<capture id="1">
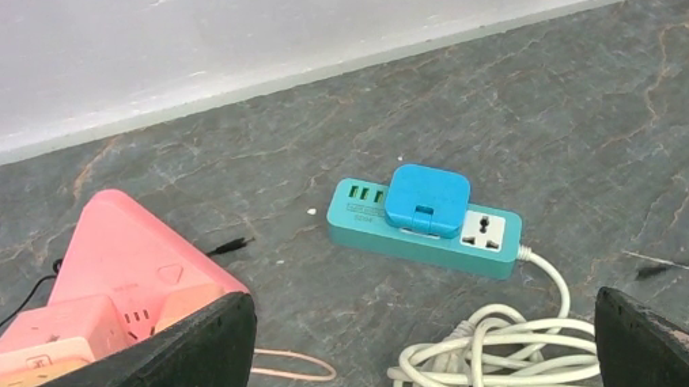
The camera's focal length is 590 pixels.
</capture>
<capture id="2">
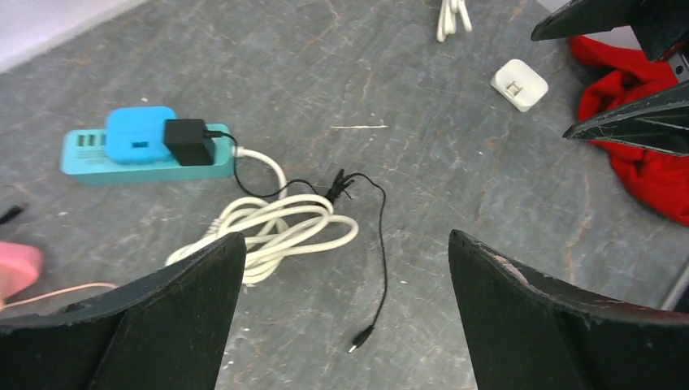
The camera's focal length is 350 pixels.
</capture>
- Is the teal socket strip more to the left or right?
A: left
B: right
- A
